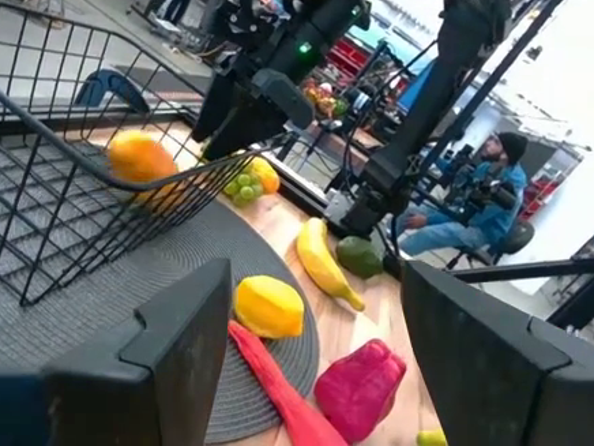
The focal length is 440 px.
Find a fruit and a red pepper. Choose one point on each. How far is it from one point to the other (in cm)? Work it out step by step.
Fruit: pixel (269, 302), depth ≈ 39.7 cm
Red pepper: pixel (356, 386), depth ≈ 36.0 cm
Gap in the image plane ≈ 9.5 cm
Depth gap = 39.7 - 36.0 = 3.7 cm
Distance = sqrt(gap in the image plane^2 + depth gap^2) = sqrt(9.5^2 + 3.7^2) = 10.2 cm
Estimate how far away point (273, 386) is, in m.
0.346
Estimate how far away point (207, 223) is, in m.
0.525
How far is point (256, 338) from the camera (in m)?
0.379
